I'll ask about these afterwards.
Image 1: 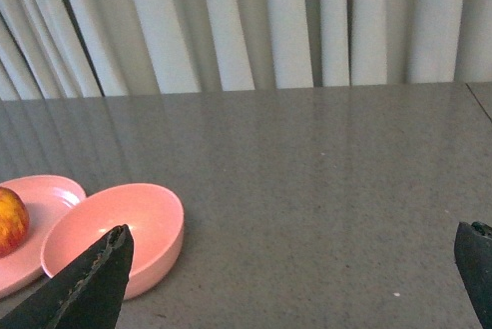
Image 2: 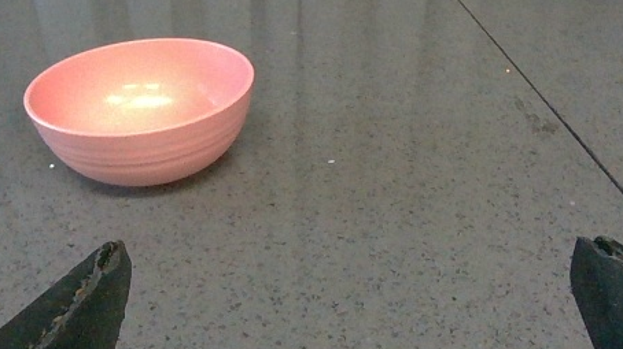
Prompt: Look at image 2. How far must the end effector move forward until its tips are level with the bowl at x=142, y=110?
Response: 26.8 cm from the fingertips.

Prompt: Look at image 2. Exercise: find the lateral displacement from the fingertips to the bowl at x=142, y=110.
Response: Probably 11.5 cm left.

